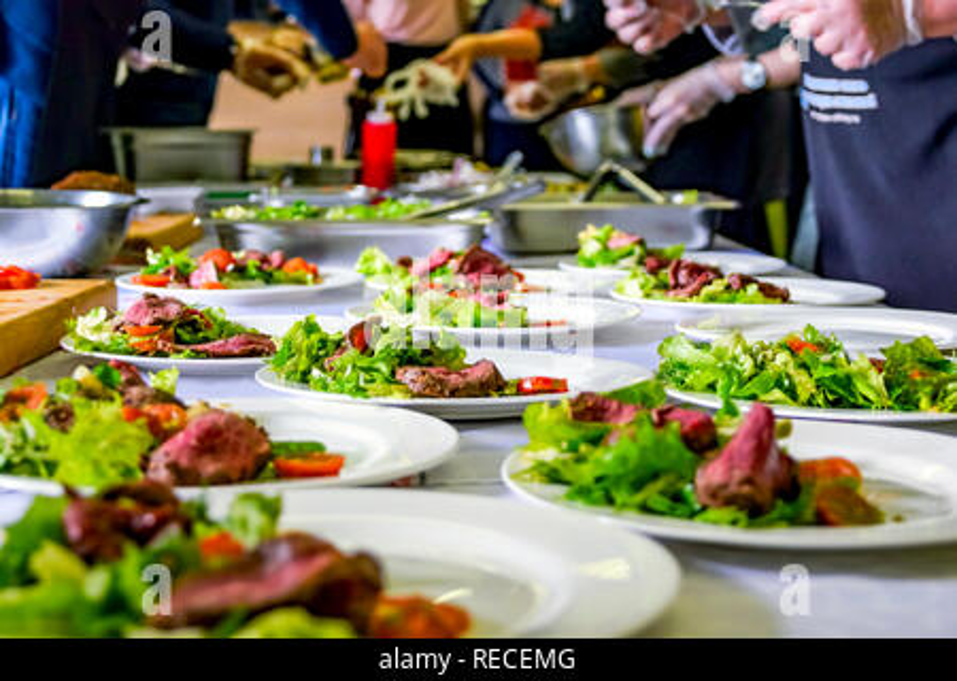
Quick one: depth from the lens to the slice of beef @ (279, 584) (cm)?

93.4 centimetres.

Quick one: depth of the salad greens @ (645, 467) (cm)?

106.6 centimetres.

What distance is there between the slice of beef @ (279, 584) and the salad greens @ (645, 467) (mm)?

227 millimetres.

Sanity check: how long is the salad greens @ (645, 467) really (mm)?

186 millimetres.

